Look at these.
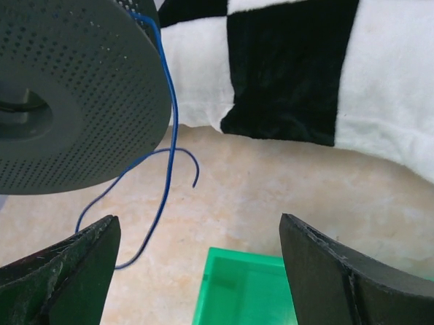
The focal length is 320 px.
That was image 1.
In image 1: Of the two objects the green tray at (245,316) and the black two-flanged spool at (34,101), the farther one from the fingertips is the green tray.
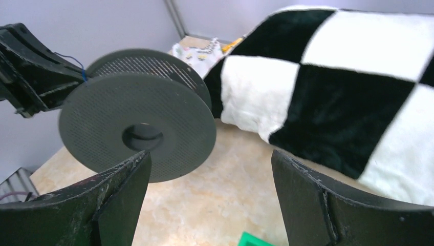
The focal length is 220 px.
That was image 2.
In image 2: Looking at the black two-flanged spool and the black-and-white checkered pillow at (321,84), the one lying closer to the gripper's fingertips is the black two-flanged spool.
